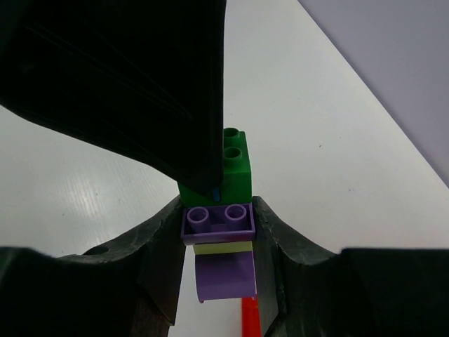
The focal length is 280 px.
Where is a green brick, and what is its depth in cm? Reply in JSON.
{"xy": [236, 191], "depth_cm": 12.3}
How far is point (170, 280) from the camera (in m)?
0.10
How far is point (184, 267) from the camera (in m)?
0.36
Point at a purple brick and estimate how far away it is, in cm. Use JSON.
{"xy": [225, 275], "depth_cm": 13.9}
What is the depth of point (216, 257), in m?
0.14
